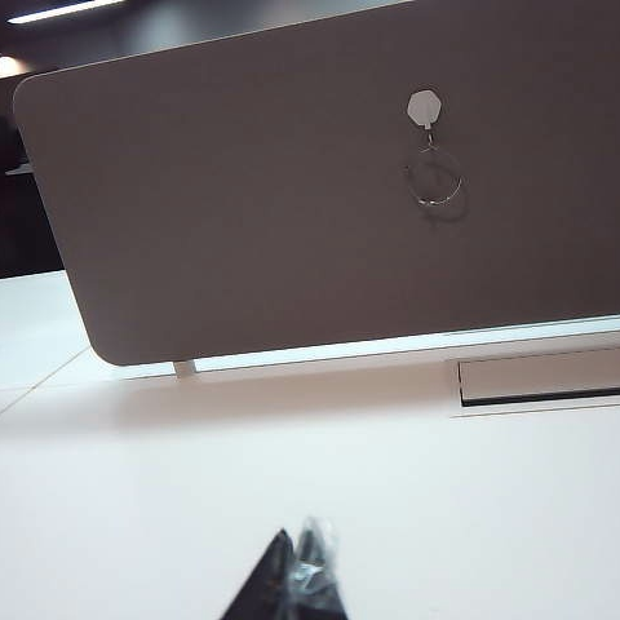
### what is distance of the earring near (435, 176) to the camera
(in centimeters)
57.3 cm.

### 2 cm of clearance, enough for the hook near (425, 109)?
No.

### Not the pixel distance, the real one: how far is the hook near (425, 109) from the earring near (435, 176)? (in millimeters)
63 mm.

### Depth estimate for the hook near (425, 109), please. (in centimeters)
55.2 cm.

